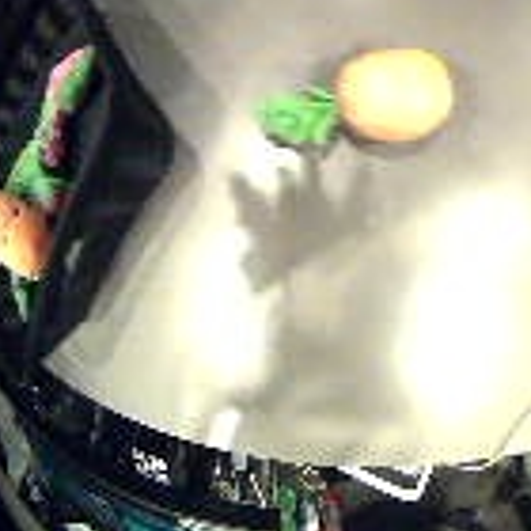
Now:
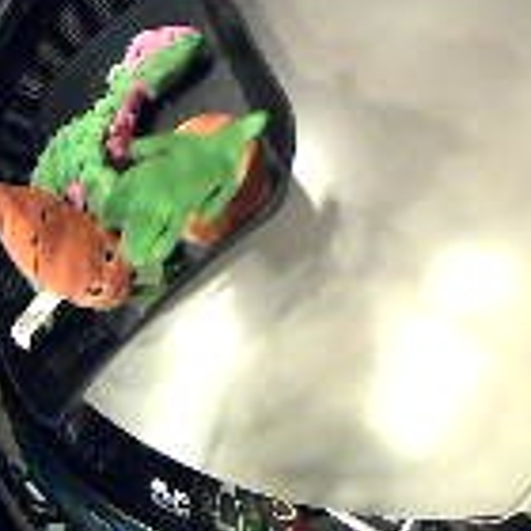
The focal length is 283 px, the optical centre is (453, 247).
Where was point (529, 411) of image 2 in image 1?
[487, 341]
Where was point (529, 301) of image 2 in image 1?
[458, 215]
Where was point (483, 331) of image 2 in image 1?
[404, 254]
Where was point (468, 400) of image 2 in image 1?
[404, 332]
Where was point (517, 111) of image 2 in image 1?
[410, 14]
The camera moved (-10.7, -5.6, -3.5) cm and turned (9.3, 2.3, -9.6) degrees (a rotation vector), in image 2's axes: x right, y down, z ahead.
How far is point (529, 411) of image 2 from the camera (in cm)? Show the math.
Match in image 1: (487, 341)
Lens distortion: too large to triangulate
Estimated depth ≈ 37.9 cm
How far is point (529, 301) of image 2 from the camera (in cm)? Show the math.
Match in image 1: (458, 215)
Lens distortion: small
With the camera's turn undone = (458, 215) rotated by (-9.3, -2.3, 9.6) degrees = (448, 261)
Disparity in x = 448 - 529 = -81 px
Pixels from centre = 448 - 453 = -5 px
Depth = (focal length * move right - pixels from centre * move ahead) / disparity = (283 * (-10.7) - (-5) * (-3.5)) / (-81) = (-3028.1 - 17.5) / (-81) = -3045.6 / (-81) = 37.6 cm
